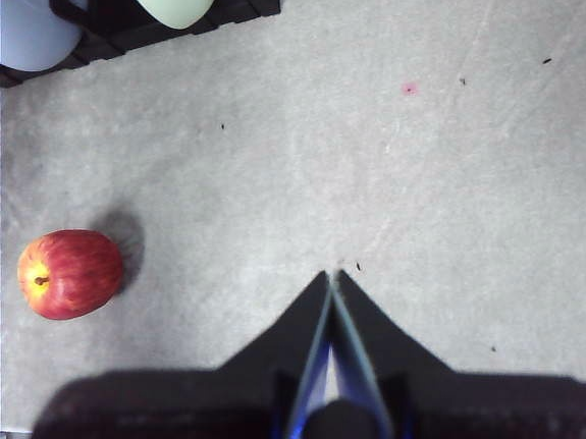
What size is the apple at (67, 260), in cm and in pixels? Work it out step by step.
Actual span ≈ 7.0 cm
Endpoints: (60, 230), (81, 314)
Apparent span = √((81 - 60)² + (314 - 230)²) = 87 px
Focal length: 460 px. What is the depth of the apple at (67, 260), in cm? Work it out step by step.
Depth = focal length × actual span / apparent span = 460 × 7.0 / 87 = 37.0 cm
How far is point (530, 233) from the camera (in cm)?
29.4
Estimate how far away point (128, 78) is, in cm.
43.2
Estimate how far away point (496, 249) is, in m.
0.300
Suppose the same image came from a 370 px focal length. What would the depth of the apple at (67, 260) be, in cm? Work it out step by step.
Depth = focal length × actual span / apparent span = 370 × 7.0 / 87 = 29.8 cm
